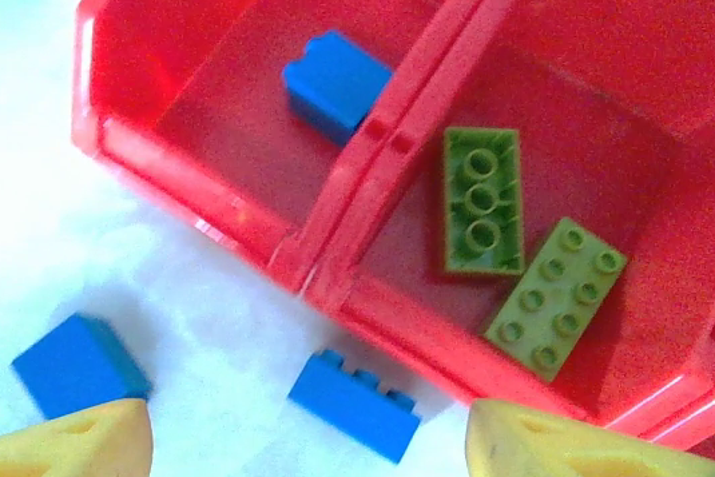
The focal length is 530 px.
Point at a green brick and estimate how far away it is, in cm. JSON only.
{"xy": [541, 321], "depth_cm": 21.3}
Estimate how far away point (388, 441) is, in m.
0.195
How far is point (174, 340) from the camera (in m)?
0.236
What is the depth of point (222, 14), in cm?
25.6
